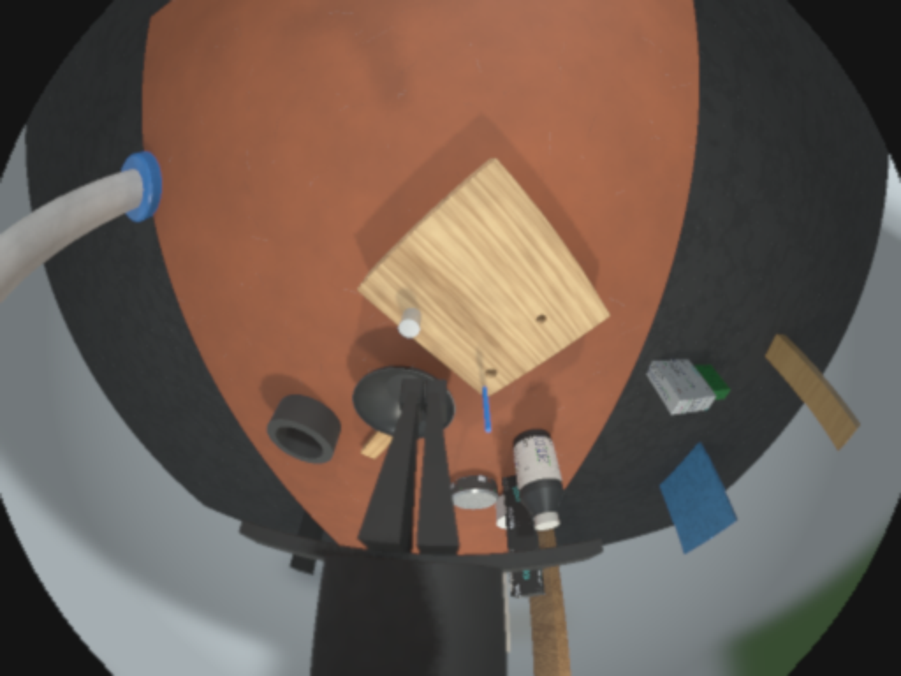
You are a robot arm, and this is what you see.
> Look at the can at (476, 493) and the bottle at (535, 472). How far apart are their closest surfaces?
approximately 9.0 cm
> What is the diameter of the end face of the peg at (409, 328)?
approximately 1.7 cm
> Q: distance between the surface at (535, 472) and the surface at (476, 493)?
approximately 15.6 cm
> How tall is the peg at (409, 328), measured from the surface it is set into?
approximately 2.0 cm
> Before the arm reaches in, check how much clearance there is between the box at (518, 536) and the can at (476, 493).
approximately 1.0 cm
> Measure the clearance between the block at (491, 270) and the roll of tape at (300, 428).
approximately 20.2 cm
